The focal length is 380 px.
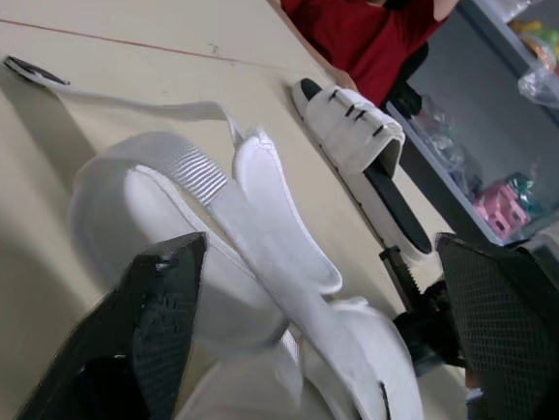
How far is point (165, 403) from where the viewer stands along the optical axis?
71mm

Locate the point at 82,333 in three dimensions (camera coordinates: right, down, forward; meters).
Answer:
(-0.032, 0.020, 0.062)

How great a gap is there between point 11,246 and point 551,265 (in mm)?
227

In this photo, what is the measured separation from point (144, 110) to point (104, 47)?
53mm

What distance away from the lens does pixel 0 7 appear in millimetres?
203

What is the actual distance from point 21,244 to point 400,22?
3.452 feet

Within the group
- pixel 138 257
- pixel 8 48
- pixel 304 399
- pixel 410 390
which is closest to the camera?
pixel 138 257

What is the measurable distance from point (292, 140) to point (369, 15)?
0.753 m

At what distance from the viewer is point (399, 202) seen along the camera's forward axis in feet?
1.426

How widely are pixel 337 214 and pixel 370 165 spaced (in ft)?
0.366

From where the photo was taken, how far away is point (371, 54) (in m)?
0.982

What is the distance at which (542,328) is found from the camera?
0.061 m

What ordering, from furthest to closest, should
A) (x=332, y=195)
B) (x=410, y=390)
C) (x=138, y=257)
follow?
(x=332, y=195), (x=410, y=390), (x=138, y=257)

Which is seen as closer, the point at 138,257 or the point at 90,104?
the point at 138,257

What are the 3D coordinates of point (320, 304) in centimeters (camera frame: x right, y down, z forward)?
(1.1, 2.6, 10.5)

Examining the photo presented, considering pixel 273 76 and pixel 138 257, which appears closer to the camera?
pixel 138 257

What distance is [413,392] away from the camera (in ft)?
0.463

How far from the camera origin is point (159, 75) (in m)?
0.278

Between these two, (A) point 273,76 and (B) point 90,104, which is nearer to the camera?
(B) point 90,104

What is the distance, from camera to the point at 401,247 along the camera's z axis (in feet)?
1.299

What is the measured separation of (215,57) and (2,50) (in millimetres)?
215

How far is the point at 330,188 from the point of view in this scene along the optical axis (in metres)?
0.386

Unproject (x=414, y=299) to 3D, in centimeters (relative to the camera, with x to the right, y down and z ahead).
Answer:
(8.3, 5.5, 23.2)
